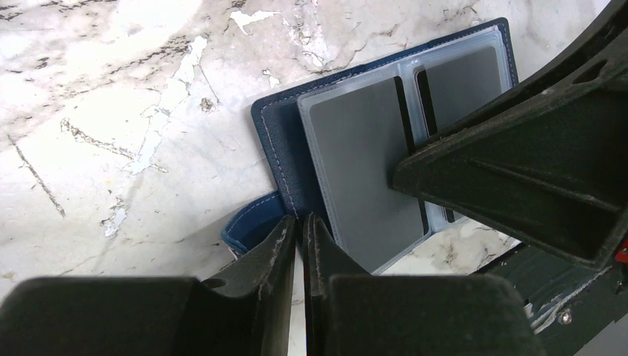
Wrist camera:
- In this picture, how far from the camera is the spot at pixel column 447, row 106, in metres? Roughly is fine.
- 0.17 m
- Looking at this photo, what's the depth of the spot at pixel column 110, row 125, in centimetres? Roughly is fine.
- 12 cm
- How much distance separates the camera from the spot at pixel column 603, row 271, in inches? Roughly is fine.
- 11 in
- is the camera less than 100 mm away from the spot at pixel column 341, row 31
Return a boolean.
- false
